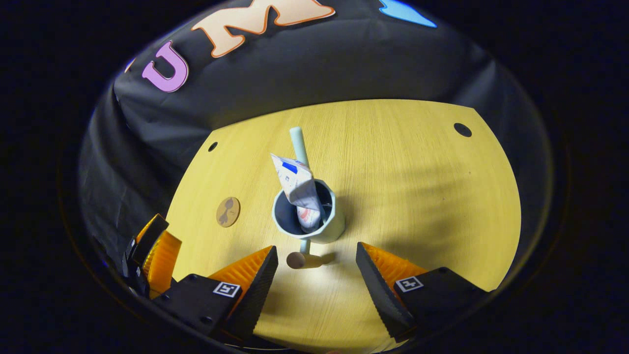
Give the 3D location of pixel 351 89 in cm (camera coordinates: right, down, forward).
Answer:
(10.6, -30.5, 38.4)

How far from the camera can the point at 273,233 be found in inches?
10.73

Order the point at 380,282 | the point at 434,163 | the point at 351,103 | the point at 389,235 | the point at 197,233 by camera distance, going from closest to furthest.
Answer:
the point at 380,282, the point at 389,235, the point at 434,163, the point at 197,233, the point at 351,103

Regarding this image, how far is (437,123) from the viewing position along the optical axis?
28.4 cm

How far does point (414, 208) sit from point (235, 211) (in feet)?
1.19

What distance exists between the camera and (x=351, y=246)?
0.22m

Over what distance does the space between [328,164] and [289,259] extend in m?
0.22

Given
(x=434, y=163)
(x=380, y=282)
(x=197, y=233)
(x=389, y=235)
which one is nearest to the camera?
(x=380, y=282)

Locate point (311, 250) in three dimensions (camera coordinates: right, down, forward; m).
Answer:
(-0.006, 0.128, 0.237)

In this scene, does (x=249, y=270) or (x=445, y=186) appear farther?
(x=445, y=186)

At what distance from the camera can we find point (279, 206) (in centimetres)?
18.8

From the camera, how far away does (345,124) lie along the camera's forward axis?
0.37 meters

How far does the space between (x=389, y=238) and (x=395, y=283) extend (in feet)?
0.52

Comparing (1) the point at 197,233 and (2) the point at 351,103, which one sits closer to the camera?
(1) the point at 197,233

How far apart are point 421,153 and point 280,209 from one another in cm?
28.7

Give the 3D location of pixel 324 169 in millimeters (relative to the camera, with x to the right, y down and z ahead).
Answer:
(18, -27, 316)

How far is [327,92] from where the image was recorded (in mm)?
405

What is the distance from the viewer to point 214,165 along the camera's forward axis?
0.47 meters

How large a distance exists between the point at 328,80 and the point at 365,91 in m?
0.11

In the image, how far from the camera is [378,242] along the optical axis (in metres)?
0.21

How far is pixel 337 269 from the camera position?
20.5 cm

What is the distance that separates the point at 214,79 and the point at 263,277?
61.2 centimetres

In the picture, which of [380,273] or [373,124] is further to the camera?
[373,124]
